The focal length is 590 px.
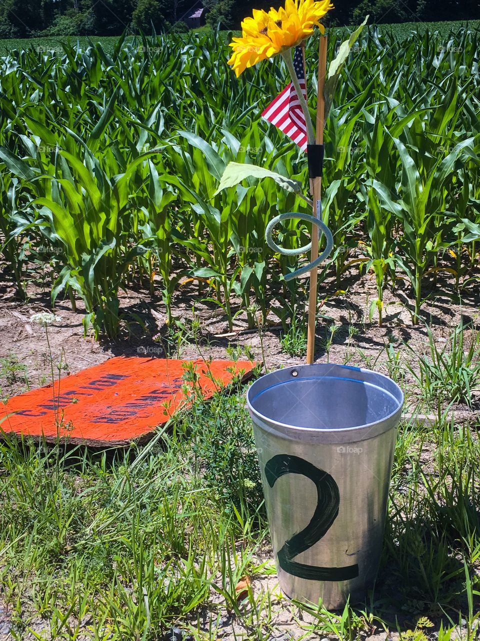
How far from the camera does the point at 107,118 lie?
348 cm

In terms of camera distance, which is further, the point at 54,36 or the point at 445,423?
the point at 54,36

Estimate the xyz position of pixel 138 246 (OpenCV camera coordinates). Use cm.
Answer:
(-52, -38, 305)

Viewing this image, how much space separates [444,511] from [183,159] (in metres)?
2.34

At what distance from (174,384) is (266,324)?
0.79m

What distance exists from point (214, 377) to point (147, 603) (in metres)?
1.09

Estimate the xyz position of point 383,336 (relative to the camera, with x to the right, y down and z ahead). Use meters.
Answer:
(0.72, 0.08, 3.00)

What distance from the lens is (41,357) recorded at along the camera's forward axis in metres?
2.98

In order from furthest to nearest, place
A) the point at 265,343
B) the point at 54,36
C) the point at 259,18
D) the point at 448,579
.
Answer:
the point at 54,36 → the point at 265,343 → the point at 448,579 → the point at 259,18

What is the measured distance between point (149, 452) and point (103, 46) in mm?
17363

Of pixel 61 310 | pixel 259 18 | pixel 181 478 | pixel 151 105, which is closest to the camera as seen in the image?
pixel 259 18

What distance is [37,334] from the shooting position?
10.6 feet

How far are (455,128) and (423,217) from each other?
183cm

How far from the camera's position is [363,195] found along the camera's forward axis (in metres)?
3.21

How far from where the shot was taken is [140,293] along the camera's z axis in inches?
144

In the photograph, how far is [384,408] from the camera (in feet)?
5.18

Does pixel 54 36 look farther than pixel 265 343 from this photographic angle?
Yes

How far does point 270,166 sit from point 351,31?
5.56 meters

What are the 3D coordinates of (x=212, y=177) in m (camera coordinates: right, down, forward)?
(-0.15, -0.78, 3.23)

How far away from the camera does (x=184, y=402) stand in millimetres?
2223

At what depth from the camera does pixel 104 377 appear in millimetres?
2635

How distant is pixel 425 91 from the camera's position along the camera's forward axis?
4070 millimetres
